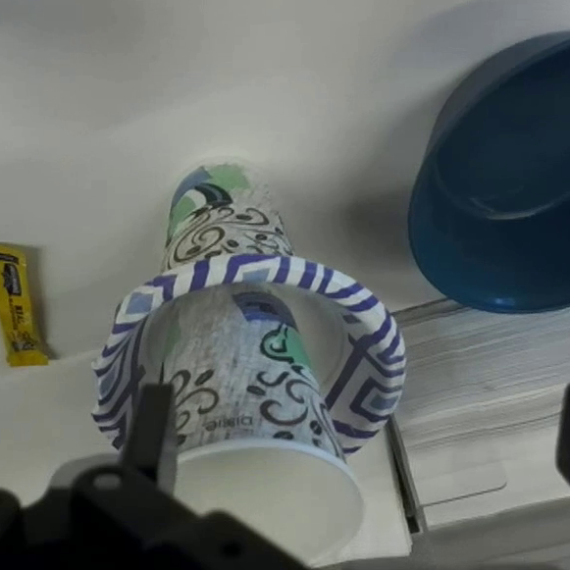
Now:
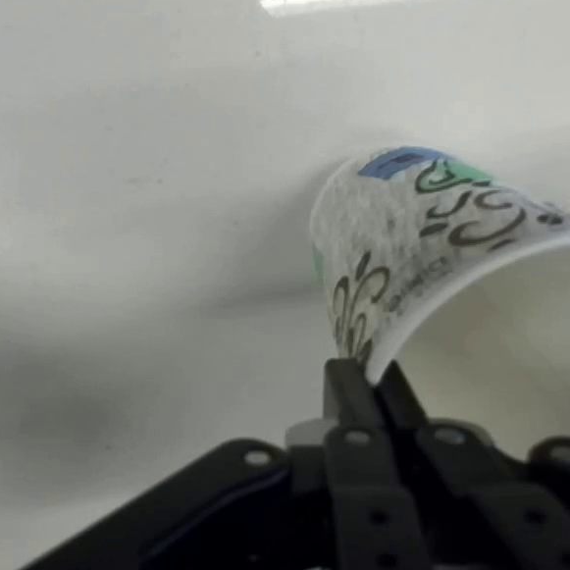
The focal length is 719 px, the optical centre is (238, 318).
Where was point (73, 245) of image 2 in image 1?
out of view
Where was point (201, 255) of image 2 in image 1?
out of view
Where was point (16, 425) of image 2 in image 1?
[76, 42]
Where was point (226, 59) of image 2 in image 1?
out of view
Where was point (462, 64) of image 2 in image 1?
out of view
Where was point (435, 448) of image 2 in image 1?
on the gripper
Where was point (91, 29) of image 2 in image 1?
out of view
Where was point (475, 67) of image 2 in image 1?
out of view
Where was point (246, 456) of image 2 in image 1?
on the gripper
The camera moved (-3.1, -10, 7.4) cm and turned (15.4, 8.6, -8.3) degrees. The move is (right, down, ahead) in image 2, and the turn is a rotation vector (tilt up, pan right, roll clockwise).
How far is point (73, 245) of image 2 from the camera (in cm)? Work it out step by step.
In image 1: out of view, so can't triangulate
Estimated depth ≈ 26.6 cm
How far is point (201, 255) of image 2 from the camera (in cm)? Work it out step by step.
In image 1: out of view, so can't triangulate
Estimated depth ≈ 27.4 cm
